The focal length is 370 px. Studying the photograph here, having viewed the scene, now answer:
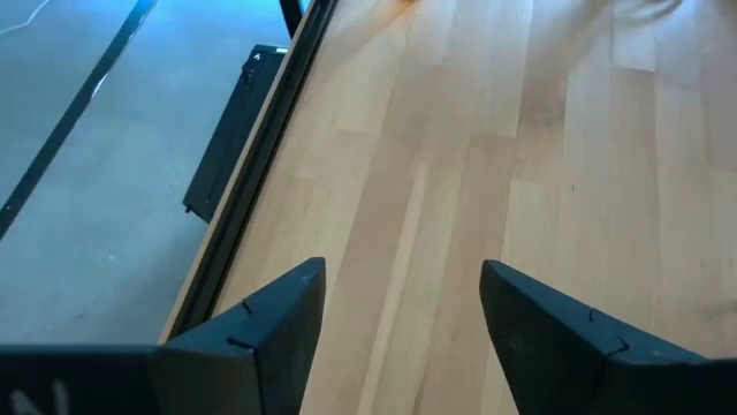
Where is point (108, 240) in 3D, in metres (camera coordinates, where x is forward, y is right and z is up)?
(1.250, -0.889, -0.100)

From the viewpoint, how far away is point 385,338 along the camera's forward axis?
1.097 feet

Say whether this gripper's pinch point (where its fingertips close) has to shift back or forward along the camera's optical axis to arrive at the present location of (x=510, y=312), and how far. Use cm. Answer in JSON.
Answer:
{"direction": "back", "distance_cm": 2.3}

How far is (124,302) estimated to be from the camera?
3.799 feet

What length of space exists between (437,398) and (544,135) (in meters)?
0.297

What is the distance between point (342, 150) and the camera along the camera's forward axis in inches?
16.72

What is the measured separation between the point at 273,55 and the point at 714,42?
97.8 centimetres

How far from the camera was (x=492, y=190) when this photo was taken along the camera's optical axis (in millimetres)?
397

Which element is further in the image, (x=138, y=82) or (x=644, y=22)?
(x=138, y=82)

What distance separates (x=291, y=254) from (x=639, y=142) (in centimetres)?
39.2

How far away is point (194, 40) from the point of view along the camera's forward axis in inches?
64.24

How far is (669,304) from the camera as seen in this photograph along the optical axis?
13.27 inches

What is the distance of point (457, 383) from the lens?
12.43 inches

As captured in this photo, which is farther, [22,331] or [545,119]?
[22,331]

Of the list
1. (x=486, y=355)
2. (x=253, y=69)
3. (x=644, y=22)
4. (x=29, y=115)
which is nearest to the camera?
(x=486, y=355)

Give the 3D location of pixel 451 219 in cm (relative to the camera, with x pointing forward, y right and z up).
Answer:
(38.6, 8.3, -0.9)

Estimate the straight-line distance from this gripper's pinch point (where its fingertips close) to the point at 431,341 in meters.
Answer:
0.247

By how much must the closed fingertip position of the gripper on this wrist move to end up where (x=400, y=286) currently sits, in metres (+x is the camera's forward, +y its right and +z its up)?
(0.246, 0.017, -0.053)

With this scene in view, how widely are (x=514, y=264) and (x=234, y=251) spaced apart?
0.900 ft

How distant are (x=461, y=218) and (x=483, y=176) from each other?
0.056 metres

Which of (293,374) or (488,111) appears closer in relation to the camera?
(293,374)

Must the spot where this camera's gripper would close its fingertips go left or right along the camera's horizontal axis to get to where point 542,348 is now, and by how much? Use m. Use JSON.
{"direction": "right", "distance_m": 0.024}

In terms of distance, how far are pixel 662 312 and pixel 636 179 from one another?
13.7 centimetres

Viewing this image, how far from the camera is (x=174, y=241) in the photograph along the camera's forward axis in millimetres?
1243

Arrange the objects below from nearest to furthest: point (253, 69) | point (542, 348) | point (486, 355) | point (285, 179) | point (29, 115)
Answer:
point (542, 348), point (486, 355), point (285, 179), point (253, 69), point (29, 115)

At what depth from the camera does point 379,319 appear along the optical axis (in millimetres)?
342

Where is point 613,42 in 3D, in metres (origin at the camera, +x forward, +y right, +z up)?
(0.468, 0.306, 0.214)
